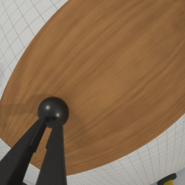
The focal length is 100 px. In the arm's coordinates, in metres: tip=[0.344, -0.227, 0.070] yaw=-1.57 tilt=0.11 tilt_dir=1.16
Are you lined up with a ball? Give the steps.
Ball: pixel (53, 111)
Where the gripper would land: (52, 120)
Gap right in the picture ≈ 0.001 m
Gap up in the picture ≈ 0.009 m
Picture right, in the arm's axes = (cos(yaw), sin(yaw)) = (cos(-1.57), sin(-1.57)) = (0.001, -1.000)
Picture up, in the arm's axes = (-sin(yaw), cos(yaw)) = (1.000, 0.001)
Move = gap right × picture right + gap up × picture up = 0.001 × (0.001, -1.000) + 0.009 × (1.000, 0.001) = (0.009, -0.001) m
Target = tip + move = (0.344, -0.227) + (0.009, -0.001) = (0.353, -0.228) m
Distance to move = √(0.009² + (-0.001)²) = 0.009 m
Lined up (within 0.02 m)? 0.009 < 0.02, so yes
